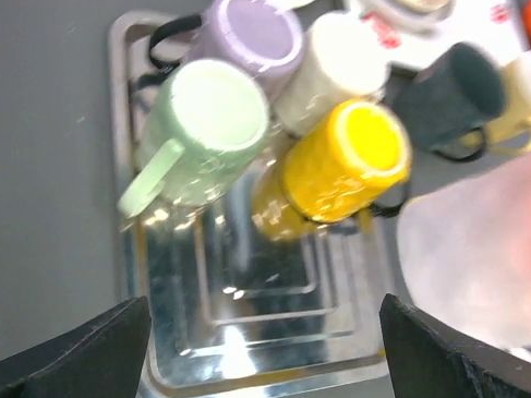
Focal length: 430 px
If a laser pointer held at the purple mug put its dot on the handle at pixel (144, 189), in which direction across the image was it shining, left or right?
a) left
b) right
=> a
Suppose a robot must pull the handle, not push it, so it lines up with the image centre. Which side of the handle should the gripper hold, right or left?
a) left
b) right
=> b
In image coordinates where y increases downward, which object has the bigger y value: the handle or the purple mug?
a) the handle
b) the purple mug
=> a
